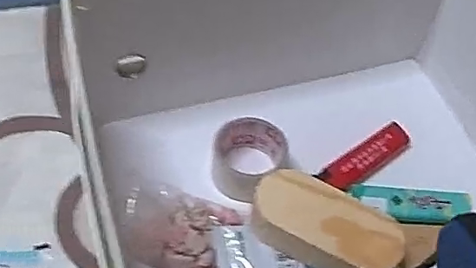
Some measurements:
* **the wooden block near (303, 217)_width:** 4.3 cm
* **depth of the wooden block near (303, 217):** 26.3 cm
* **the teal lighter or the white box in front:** the teal lighter
